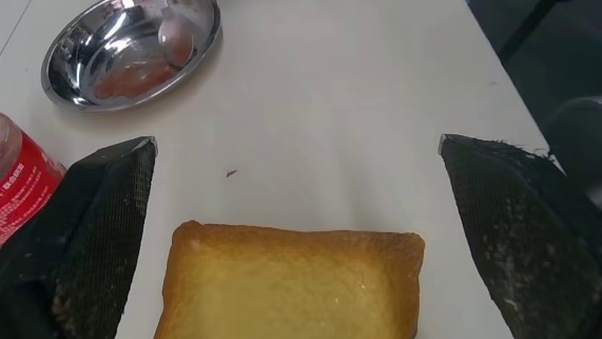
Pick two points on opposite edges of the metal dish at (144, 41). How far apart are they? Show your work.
True size ≈ 14.1 cm
Edges: (42, 83), (219, 12)
Apparent size = √((219 − 42)² + (83 − 12)²) = 191 px
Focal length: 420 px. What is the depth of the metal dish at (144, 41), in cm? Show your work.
Depth = focal length × true size ÷ apparent size = 420 × 14.1 ÷ 191 = 31.0 cm
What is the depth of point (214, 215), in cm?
23.9
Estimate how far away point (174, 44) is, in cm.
32.2
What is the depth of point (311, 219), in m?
0.226
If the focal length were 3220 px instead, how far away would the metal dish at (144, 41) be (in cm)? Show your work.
Depth = focal length × true size ÷ apparent size = 3220 × 14.1 ÷ 191 = 237.7 cm
